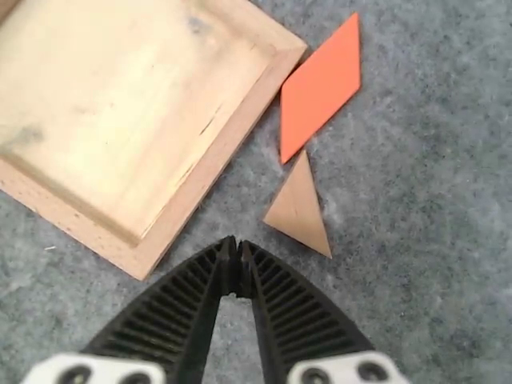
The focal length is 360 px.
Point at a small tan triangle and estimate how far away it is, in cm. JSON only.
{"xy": [301, 208], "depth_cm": 15.2}
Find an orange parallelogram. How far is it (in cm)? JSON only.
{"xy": [320, 84], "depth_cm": 15.6}
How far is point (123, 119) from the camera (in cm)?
15.4
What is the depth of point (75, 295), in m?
0.149
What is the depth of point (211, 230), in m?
0.156
